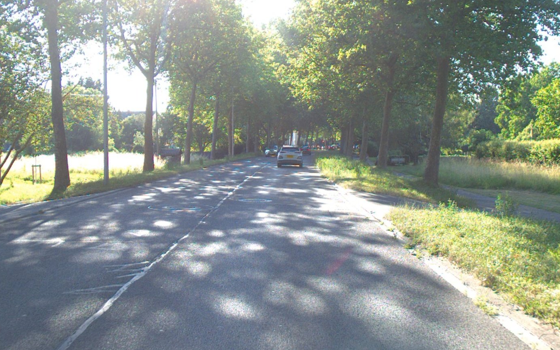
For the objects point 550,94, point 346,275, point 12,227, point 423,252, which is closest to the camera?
point 346,275

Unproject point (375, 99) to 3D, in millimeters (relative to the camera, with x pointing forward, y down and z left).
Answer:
(51740, -5764, -7658)

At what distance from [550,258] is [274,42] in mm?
34150

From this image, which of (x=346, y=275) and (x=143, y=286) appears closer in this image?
(x=143, y=286)

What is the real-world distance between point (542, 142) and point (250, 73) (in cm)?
2588

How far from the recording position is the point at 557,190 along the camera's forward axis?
3618 centimetres

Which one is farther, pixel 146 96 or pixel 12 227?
pixel 146 96

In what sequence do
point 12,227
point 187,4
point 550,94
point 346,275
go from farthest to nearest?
1. point 550,94
2. point 187,4
3. point 12,227
4. point 346,275

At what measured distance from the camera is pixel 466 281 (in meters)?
7.63

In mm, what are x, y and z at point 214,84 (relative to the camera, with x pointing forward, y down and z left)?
(58426, -7726, 5919)

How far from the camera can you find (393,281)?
7665 mm

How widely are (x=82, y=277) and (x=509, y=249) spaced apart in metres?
5.28

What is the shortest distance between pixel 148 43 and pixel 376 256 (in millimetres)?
32900

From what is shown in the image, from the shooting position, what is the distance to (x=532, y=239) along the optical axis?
355 inches

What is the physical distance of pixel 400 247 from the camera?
1016 centimetres

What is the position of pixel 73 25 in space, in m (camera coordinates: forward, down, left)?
(30.53, -6.68, 9.72)

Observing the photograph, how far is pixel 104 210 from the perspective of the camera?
15.3m

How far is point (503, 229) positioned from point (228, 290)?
5.15m

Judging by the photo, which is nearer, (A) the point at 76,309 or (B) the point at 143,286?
(A) the point at 76,309

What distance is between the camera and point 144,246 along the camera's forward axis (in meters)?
10.0

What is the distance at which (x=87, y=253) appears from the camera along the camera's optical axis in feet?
30.5

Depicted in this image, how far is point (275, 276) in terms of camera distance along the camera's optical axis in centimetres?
782

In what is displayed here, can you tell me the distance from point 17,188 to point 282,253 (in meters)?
33.5
